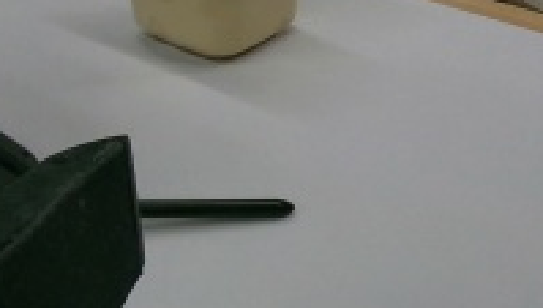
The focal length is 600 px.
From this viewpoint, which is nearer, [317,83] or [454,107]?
[454,107]

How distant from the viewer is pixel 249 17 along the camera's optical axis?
0.337m

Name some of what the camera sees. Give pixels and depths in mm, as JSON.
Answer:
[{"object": "stick", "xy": [211, 208], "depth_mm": 238}]

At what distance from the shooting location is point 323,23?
15.70 inches

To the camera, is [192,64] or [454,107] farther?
[192,64]

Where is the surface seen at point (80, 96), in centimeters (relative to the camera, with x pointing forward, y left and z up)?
(31.7, 9.5, 3.0)

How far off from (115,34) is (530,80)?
0.835ft

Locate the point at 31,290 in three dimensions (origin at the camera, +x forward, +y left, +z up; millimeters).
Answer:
(71, 26, -15)

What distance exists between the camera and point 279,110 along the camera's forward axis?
0.307 metres

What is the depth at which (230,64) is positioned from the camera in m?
0.348

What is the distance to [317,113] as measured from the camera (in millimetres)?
303

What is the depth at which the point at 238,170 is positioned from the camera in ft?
0.872

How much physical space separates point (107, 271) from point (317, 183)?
0.176 metres

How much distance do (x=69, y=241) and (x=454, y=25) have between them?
1.204 ft

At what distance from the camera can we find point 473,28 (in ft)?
1.291

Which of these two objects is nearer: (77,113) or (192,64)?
(77,113)

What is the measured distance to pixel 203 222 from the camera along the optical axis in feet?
0.786

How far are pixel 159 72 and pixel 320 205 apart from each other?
0.141m
